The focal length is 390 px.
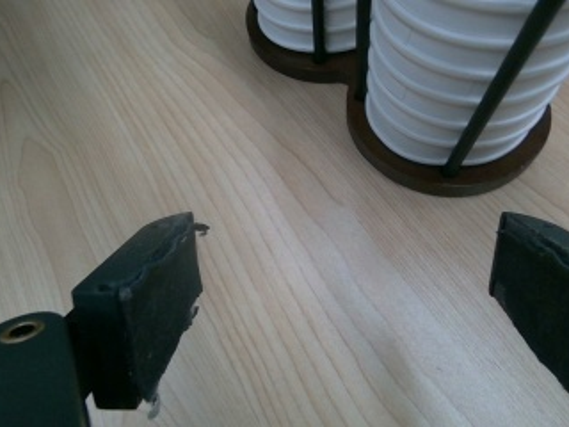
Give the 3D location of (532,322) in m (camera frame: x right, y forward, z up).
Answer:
(0.054, 0.079, -0.024)

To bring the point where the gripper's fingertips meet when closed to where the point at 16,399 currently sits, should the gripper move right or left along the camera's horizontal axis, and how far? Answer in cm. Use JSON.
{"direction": "left", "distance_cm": 5.2}

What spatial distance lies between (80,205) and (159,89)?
0.281 feet

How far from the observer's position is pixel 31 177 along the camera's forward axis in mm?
228

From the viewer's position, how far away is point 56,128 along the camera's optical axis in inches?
9.56

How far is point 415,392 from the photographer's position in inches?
6.04

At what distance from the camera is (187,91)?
24.4cm

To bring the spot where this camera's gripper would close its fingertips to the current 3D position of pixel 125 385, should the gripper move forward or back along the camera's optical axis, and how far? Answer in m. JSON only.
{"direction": "back", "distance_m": 0.042}

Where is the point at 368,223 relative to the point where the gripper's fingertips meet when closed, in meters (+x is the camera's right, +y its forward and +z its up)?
(0.025, 0.078, 0.004)

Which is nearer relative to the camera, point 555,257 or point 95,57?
point 555,257

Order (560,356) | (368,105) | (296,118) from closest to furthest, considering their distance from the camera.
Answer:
(560,356) → (368,105) → (296,118)

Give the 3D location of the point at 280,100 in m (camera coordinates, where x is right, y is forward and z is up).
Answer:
(-0.002, 0.231, 0.067)

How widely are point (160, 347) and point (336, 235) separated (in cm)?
12.3

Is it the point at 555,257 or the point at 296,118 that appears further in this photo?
the point at 296,118

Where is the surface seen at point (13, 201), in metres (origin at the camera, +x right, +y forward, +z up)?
(-0.148, 0.222, 0.006)

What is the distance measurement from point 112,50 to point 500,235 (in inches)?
10.69

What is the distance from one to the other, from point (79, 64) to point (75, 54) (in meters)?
0.01

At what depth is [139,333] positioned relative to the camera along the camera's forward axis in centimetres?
6.9

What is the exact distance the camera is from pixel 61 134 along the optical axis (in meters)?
0.24

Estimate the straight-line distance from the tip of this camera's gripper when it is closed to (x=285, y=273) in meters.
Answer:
0.08

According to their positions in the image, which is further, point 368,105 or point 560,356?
point 368,105

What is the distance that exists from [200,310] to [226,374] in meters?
0.03

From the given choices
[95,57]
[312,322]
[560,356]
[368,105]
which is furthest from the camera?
[95,57]

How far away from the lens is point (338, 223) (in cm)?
19.1

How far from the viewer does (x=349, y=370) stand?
0.526 feet

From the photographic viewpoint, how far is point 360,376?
159mm

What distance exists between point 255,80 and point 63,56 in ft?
0.45
